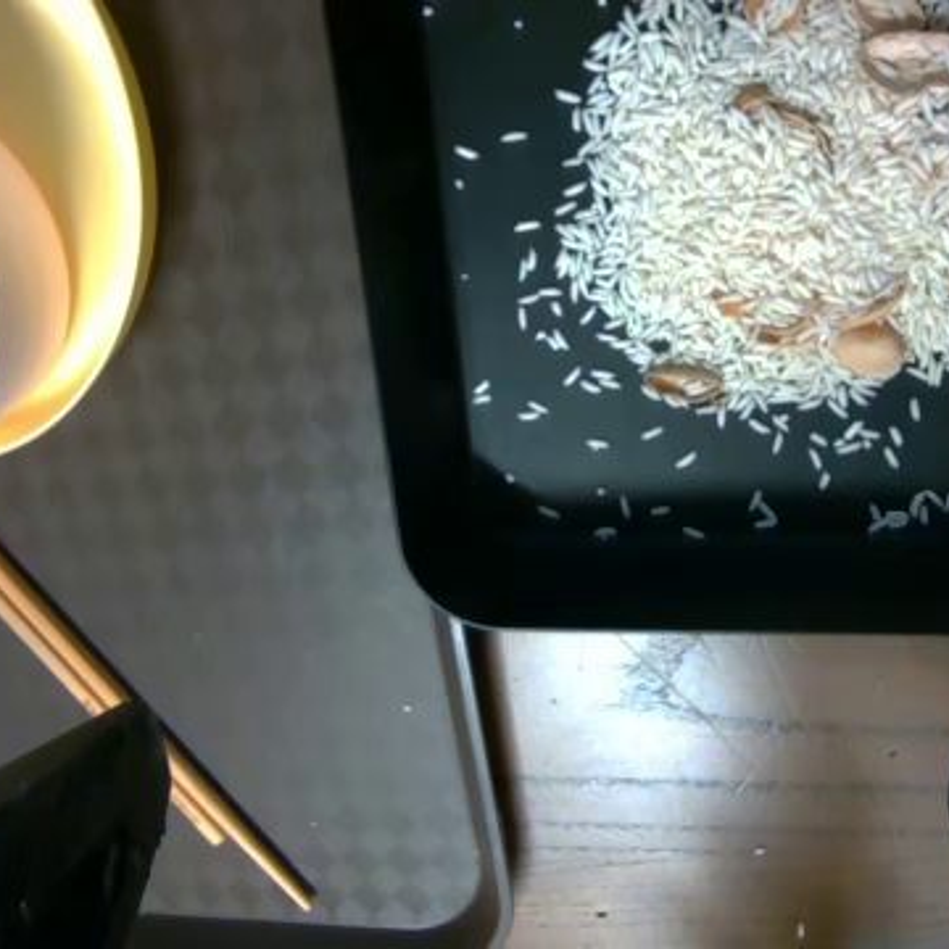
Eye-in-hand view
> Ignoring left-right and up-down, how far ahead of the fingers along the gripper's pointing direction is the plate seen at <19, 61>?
About 197 millimeters, forward only.
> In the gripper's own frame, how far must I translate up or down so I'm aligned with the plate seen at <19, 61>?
Go 77 millimeters up.
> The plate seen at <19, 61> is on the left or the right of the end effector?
My answer: left.
